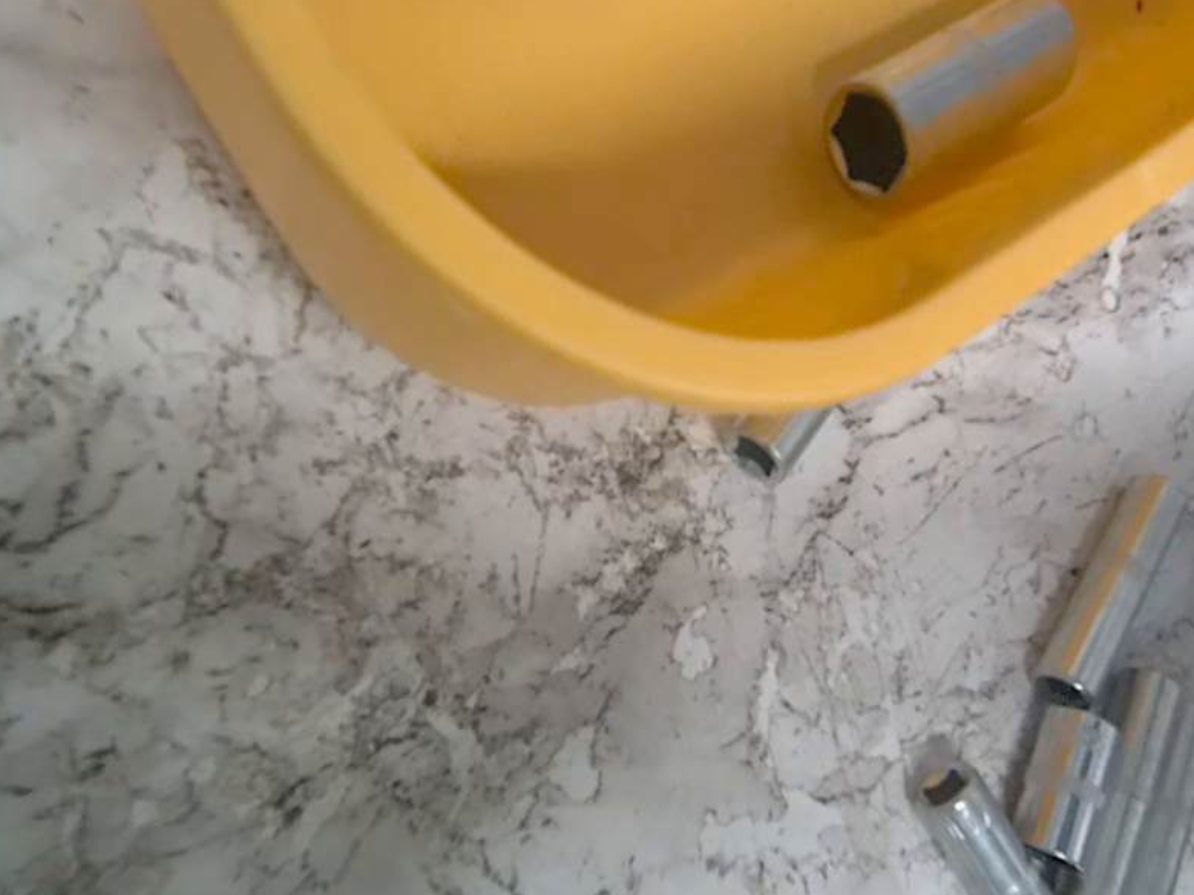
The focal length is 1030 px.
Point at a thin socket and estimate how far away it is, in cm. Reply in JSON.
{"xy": [963, 85], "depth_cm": 16.4}
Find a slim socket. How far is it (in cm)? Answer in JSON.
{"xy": [974, 831], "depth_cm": 16.9}
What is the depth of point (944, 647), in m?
0.18
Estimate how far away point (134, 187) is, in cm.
12.7
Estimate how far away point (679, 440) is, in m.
0.16
